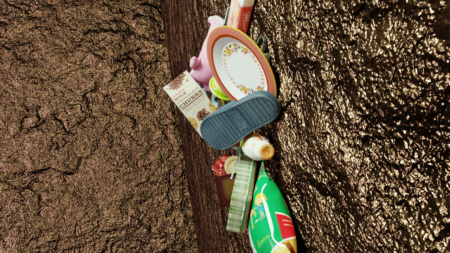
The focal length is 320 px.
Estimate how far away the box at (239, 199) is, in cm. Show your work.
Edge pixels: (248, 156), (234, 232)
True span ≈ 19.9 cm
Span in the image = √((248 − 234)² + (232 − 156)²) = 77 px
Distance from the camera = focal length × true span ÷ span in the image = 320 × 19.9 ÷ 77 = 82.7 cm
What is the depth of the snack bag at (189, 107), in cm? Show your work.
Edge pixels: (163, 87), (201, 136)
True span ≈ 20.7 cm
Span in the image = √((201 − 163)² + (136 − 87)²) = 62 px
Distance from the camera = focal length × true span ÷ span in the image = 320 × 20.7 ÷ 62 = 106.8 cm
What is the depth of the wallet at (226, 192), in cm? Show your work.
Edge pixels: (224, 175), (224, 206)
True span ≈ 9.2 cm
Span in the image = 206 − 175 = 31 px
Distance from the camera = focal length × true span ÷ span in the image = 320 × 9.2 ÷ 31 = 95.0 cm
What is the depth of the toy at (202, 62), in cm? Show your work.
Edge pixels: (218, 15), (204, 87)
True span ≈ 23.6 cm
Span in the image = √((218 − 204)² + (87 − 15)²) = 73 px
Distance from the camera = focal length × true span ÷ span in the image = 320 × 23.6 ÷ 73 = 103.5 cm
